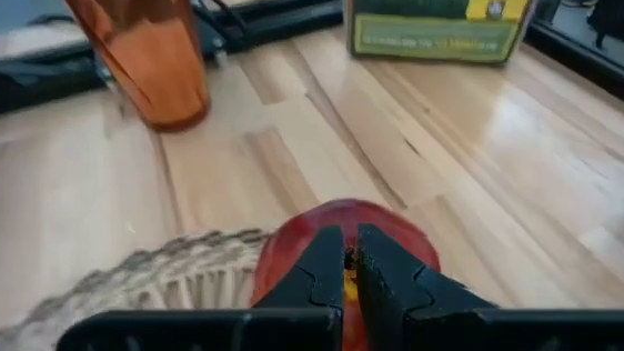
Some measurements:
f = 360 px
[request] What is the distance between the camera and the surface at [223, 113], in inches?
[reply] It's 12.9 in away.
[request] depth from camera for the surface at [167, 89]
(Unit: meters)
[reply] Maybe 0.281 m.
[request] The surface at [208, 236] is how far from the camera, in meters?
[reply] The surface at [208, 236] sits about 0.239 m away.
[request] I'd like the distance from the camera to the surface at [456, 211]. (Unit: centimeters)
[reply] About 24.8 cm from the camera.
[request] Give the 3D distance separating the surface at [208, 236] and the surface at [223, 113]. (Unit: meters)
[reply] 0.130 m or so.
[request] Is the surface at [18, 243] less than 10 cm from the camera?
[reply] No
